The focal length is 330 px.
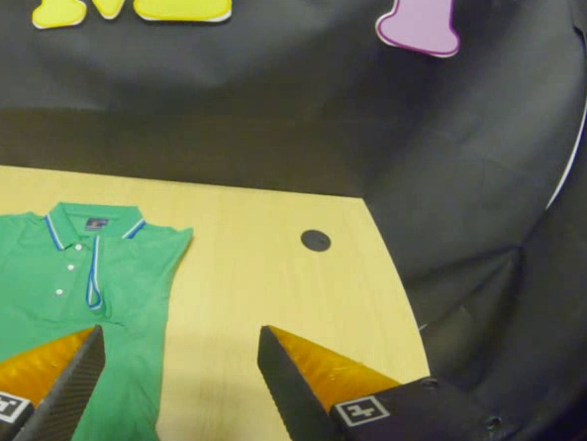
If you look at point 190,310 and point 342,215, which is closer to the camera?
point 190,310

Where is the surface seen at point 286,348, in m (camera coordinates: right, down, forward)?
(0.001, 0.062, 0.129)

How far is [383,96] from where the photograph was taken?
48.3 centimetres

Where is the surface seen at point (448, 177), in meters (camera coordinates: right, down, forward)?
(0.319, -0.083, 0.577)

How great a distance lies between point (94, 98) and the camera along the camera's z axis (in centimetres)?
41.3

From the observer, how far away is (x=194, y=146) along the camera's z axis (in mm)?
529

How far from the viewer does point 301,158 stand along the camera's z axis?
23.01 inches

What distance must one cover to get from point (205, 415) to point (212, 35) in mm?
551

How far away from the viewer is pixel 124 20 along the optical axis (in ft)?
1.101

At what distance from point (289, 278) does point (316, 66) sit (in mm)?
359

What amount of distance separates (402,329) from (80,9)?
2.407ft

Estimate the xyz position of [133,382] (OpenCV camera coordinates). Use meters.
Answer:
(-0.152, 0.204, 0.270)

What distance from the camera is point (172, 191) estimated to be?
1.877 ft

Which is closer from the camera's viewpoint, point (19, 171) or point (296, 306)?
point (296, 306)

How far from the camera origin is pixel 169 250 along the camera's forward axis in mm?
444

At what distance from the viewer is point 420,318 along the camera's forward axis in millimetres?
831

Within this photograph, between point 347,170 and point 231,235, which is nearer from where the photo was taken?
point 231,235

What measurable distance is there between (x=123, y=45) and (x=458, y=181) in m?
0.657

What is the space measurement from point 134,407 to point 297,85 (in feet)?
1.734

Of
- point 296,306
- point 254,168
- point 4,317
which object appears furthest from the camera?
point 254,168

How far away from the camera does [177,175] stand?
1.924 ft

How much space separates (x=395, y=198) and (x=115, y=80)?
0.585 metres

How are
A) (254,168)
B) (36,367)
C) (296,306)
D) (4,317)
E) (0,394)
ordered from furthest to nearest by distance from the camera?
(254,168), (296,306), (4,317), (36,367), (0,394)
